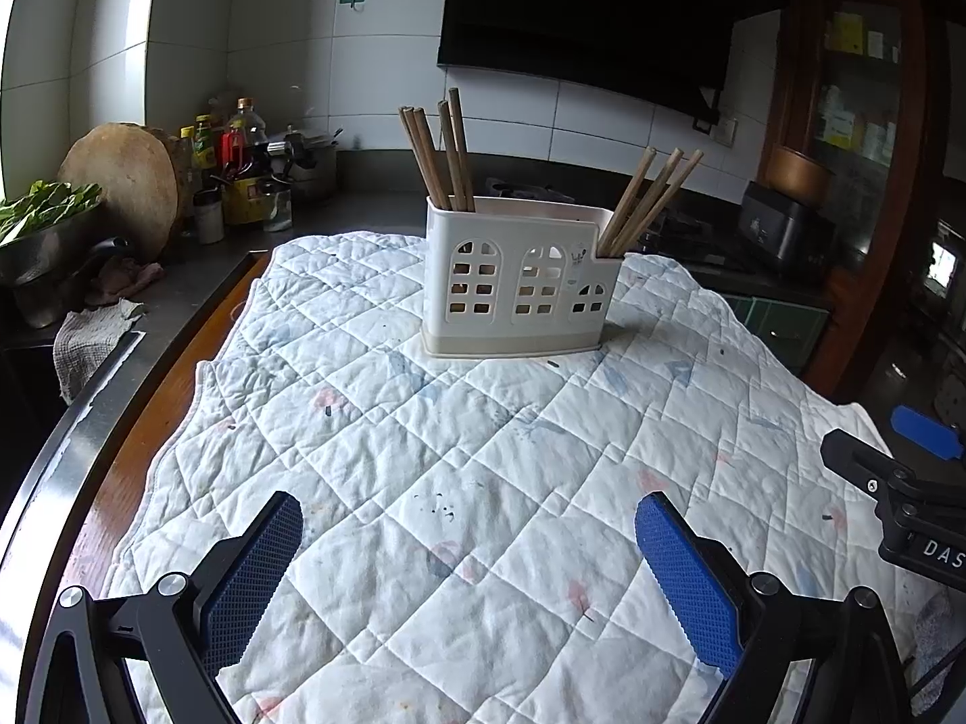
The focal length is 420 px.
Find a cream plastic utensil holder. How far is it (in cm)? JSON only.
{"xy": [515, 281], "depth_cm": 37.4}
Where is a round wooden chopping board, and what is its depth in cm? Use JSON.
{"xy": [132, 211], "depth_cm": 53.3}
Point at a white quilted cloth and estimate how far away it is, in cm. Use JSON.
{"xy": [470, 595], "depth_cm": 21.9}
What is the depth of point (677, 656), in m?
0.184
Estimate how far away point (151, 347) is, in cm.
41.5
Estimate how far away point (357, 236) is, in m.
0.677
